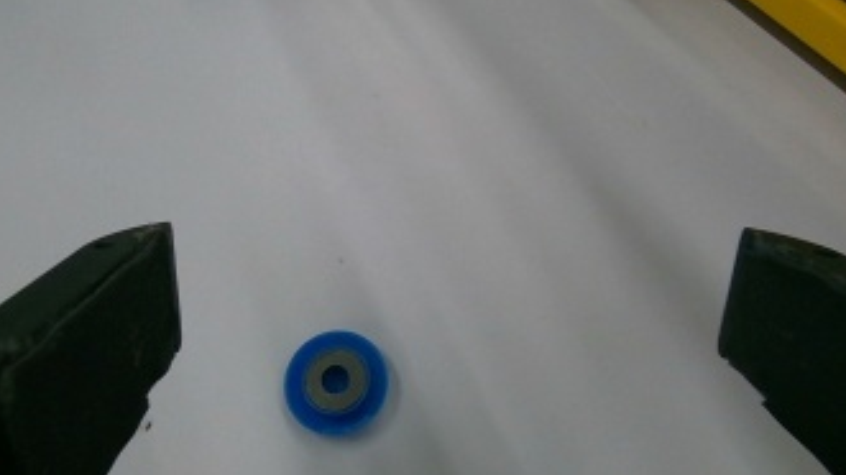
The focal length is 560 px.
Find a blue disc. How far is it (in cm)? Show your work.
Location: (336, 376)
Endpoints: (284, 384), (387, 384)
Size in the image = 387 - 284 = 103 px
Real size: about 3.0 cm
Depth = focal length * real size / size in the image = 560 * 3.0 / 103 = 16.3 cm
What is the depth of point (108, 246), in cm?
8.1
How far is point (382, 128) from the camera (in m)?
0.216
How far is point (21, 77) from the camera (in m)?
0.238
